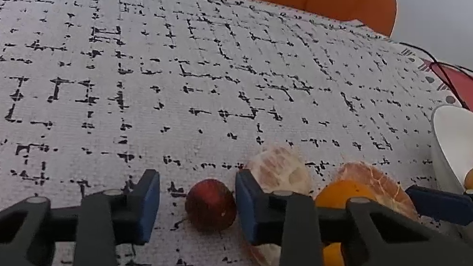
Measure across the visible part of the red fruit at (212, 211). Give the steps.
Real span: about 2.5 cm
Endpoints: (202, 180), (218, 230)
Span in pixels = sqrt((218 - 202)^2 + (230 - 180)^2) = 52 px
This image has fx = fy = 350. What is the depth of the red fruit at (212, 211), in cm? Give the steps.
Depth = focal length * real span / span in pixels = 350 * 2.5 / 52 = 16.8 cm
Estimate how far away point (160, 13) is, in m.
0.342
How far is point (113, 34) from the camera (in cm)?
28.3
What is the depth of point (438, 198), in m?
0.175
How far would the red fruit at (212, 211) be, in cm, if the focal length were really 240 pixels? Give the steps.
Depth = focal length * real span / span in pixels = 240 * 2.5 / 52 = 11.5 cm
